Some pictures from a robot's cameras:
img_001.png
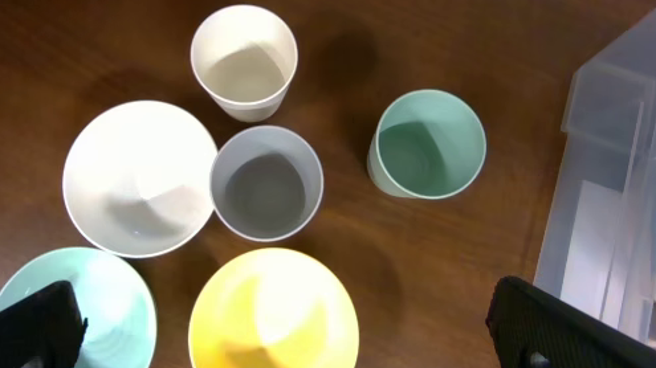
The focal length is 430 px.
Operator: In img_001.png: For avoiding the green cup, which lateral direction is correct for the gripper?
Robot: left
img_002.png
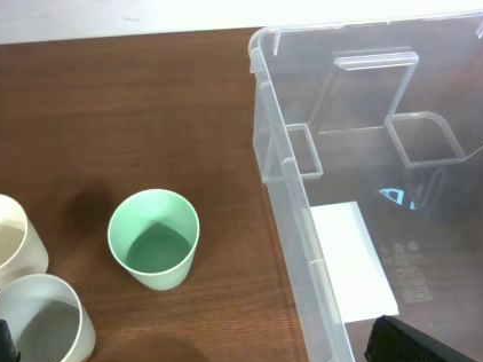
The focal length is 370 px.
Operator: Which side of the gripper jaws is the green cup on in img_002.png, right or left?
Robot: left
